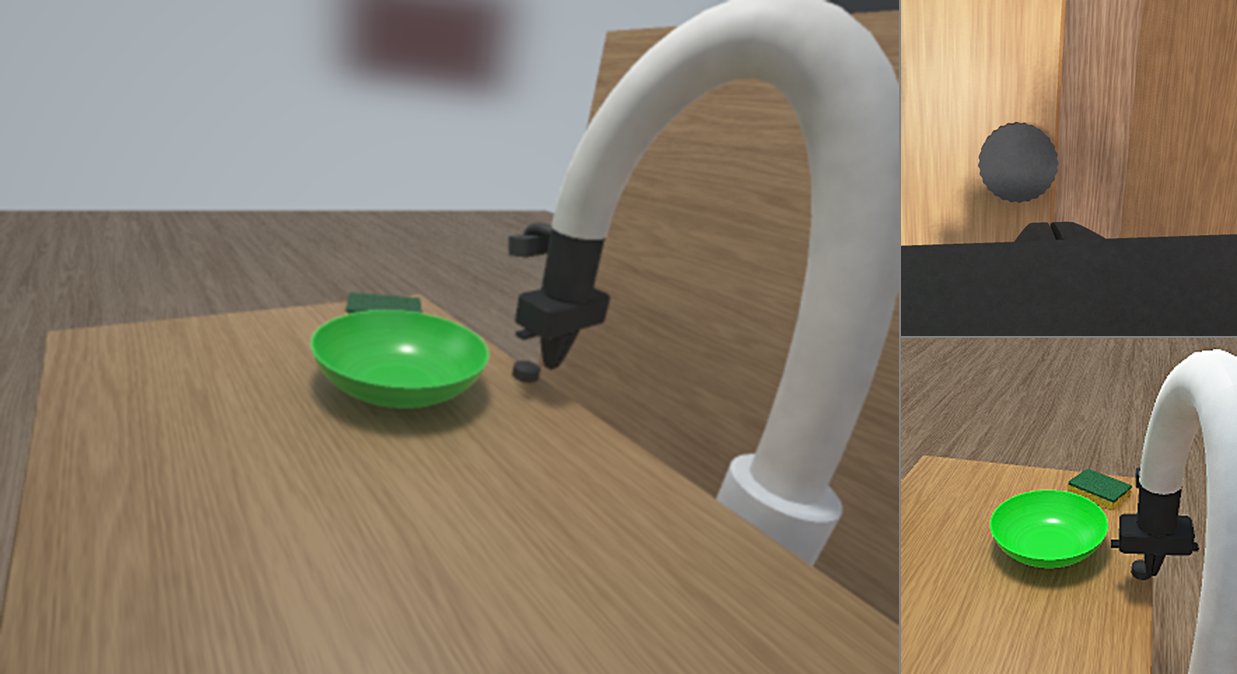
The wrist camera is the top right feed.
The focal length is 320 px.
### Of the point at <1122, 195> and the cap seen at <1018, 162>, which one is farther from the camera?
The point at <1122, 195> is further away.

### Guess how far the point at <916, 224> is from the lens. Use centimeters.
Roughly 14.5 centimeters from the viewpoint.

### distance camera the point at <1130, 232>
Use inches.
The camera is 36.4 inches from the point at <1130, 232>.

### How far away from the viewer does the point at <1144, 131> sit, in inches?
About 33.5 inches from the camera.

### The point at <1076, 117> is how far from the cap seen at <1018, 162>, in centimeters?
Looks like 78.0 centimeters.

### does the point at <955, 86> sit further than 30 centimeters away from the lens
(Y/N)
N

